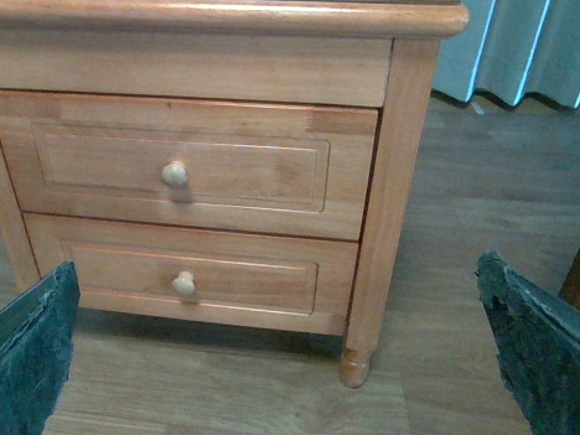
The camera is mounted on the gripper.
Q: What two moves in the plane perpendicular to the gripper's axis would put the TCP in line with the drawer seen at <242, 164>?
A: Right: 0.1cm / down: 16.8cm
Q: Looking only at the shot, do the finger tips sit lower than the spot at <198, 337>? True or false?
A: False
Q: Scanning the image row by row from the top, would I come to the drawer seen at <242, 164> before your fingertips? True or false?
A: True
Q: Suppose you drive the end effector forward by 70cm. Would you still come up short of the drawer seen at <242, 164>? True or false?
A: False
